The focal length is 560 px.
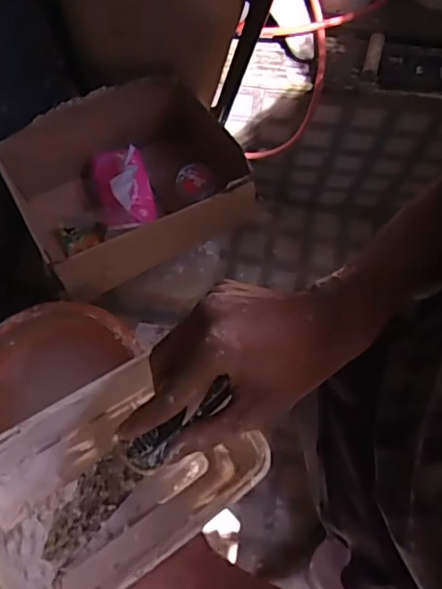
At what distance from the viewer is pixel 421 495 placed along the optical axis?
0.41 metres

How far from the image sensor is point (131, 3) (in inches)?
33.50

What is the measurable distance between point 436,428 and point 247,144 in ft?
3.44

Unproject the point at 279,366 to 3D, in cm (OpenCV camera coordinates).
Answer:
(3.4, 4.1, 33.0)

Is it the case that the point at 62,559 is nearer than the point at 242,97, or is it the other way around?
the point at 62,559

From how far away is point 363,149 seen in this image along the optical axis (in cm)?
133.2

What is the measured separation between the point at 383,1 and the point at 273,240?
0.70 meters

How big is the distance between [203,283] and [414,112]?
0.58m

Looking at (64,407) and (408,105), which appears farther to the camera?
(408,105)

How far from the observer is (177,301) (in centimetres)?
105.1

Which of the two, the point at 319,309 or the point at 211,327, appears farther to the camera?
the point at 319,309

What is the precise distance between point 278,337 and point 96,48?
82.4cm

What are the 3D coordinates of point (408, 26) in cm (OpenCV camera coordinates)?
(43.4, -62.1, 123.4)

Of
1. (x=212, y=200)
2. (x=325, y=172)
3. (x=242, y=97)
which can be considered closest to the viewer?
(x=212, y=200)

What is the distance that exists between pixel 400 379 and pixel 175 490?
0.20 metres

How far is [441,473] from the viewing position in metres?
0.40

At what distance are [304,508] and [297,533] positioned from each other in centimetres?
5.8

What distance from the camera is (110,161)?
1.04m

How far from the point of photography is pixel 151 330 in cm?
107.1

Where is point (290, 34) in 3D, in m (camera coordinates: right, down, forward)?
(0.140, -0.524, 1.085)

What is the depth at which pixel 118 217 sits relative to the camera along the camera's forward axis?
1001mm

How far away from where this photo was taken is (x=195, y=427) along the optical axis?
1.153ft

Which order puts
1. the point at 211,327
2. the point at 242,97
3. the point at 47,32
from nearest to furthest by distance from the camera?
the point at 211,327
the point at 47,32
the point at 242,97
